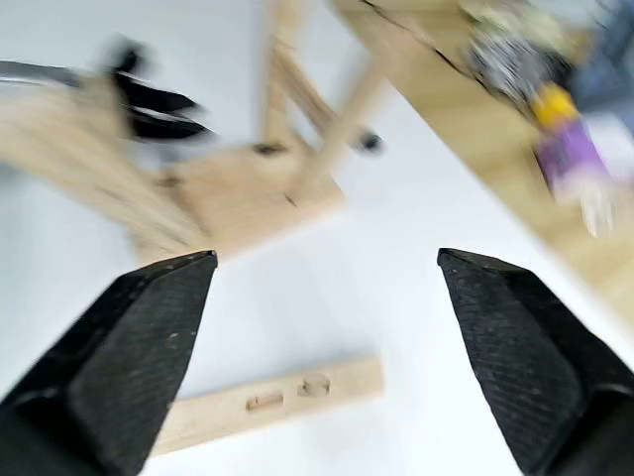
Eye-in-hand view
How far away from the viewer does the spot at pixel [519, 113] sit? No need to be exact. 590 mm
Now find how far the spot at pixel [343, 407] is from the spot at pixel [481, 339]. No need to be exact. 242 mm
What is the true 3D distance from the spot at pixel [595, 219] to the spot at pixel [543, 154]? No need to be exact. 134 mm
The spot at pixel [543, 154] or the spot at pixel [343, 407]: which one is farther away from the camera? The spot at pixel [543, 154]
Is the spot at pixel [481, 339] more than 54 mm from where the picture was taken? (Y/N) Y
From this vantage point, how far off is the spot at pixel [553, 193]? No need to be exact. 487 mm
